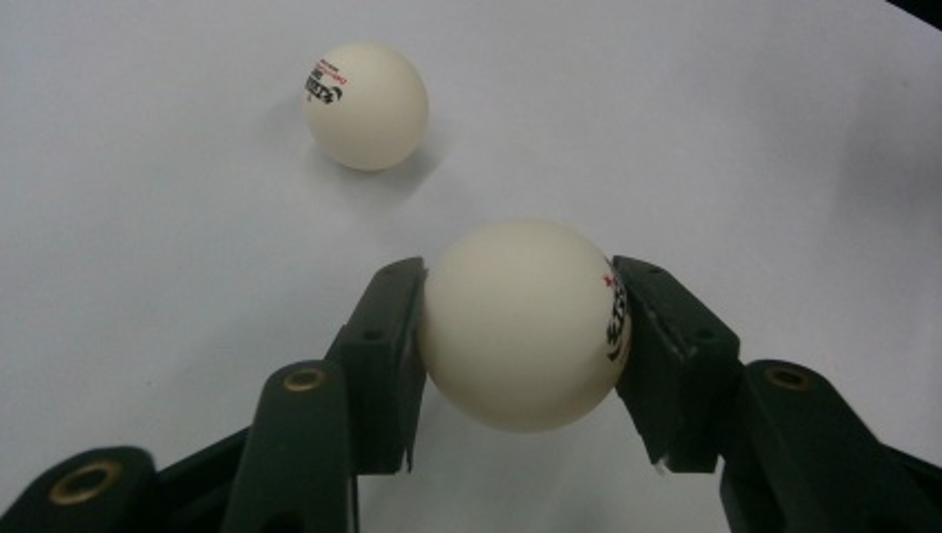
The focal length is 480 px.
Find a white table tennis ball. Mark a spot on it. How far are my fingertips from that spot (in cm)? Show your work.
Where the fingertips would meet: pixel (512, 298), depth ≈ 11.4 cm
White table tennis ball: pixel (365, 87), depth ≈ 14.0 cm
Forward = object depth − fingertip depth = 14.0 − 11.4 = 2.6 cm
Right of the fingertips ≈ -4.0 cm
Down from the fingertips ≈ -6.0 cm
Distance = √(forward² + right² + down²) = √(2.6² + (-4.0)² + (-6.0)²) = 7.7 cm
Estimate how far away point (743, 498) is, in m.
0.06
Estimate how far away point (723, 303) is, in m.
0.18
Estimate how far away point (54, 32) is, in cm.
17.0
